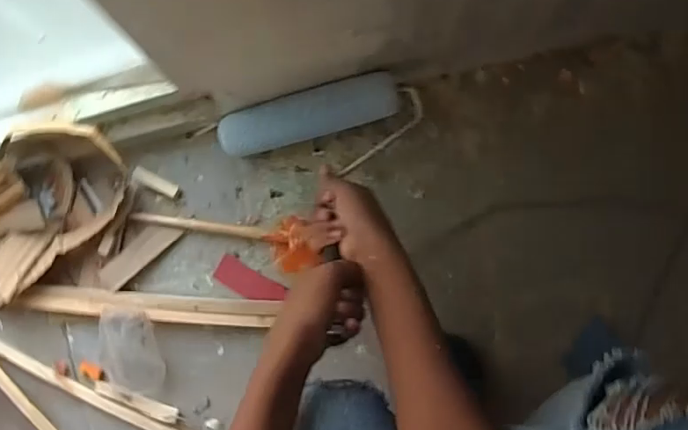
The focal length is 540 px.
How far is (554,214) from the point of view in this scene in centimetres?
73.5

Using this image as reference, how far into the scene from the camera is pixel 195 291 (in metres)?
0.719

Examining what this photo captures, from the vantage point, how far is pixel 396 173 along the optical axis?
752 millimetres

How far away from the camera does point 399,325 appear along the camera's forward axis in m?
0.462

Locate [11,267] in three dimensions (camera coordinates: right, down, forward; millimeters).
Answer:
(-466, 84, 659)

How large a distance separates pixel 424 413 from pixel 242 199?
41.2 centimetres

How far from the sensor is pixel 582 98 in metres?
0.736

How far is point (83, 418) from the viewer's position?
2.301ft

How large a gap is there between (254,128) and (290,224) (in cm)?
13.4

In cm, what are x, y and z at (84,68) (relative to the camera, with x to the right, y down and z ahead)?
(-32.5, -18.3, 60.5)

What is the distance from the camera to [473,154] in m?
0.742

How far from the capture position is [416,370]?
0.443 meters

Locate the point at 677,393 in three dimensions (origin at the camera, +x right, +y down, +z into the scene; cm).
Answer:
(22.2, 12.0, 29.2)

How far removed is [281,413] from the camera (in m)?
0.416
